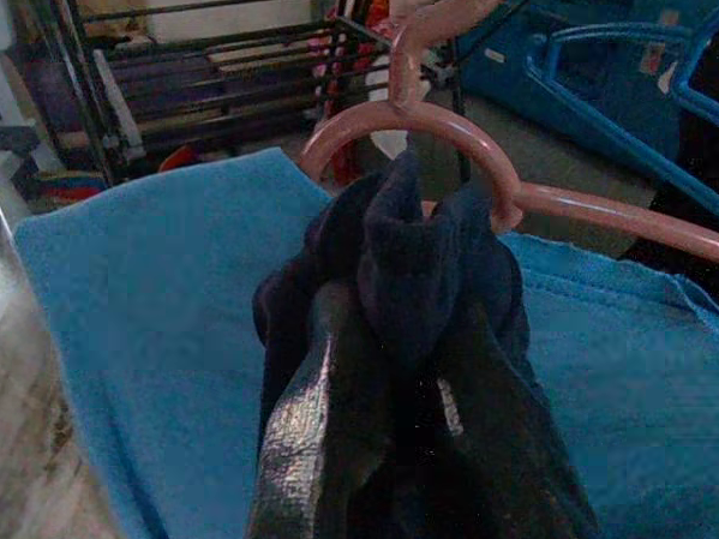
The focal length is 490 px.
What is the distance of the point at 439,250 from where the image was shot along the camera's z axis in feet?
0.217

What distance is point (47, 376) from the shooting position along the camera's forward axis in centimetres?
89.1

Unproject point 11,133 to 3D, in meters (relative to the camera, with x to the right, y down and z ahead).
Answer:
(-0.749, -0.292, 1.041)

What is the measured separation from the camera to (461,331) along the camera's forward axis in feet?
0.224

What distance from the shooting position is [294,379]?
0.069 metres

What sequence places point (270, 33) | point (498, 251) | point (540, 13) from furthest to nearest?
1. point (270, 33)
2. point (540, 13)
3. point (498, 251)

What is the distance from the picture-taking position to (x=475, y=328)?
69mm

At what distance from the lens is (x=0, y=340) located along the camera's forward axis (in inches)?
37.21

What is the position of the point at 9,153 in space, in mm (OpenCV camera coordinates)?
(-714, -237, 984)

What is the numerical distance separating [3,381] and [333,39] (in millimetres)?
907

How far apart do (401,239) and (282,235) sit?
7.7cm

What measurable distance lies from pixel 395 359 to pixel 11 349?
3.624 feet

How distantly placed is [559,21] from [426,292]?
30.15 inches

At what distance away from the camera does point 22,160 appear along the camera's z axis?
1.011 m

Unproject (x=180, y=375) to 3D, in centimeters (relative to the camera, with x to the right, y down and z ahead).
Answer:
(-5.0, 3.0, 13.6)

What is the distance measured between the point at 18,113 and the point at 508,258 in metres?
1.295

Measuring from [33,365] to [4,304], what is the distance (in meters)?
0.199

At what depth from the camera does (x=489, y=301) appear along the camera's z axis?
0.081 meters

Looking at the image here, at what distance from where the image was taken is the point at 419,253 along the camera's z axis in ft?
0.216

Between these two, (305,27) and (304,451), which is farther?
(305,27)

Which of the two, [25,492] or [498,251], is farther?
[25,492]

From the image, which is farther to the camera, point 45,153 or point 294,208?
point 45,153

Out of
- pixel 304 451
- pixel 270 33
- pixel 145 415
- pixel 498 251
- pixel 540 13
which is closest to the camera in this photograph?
pixel 304 451
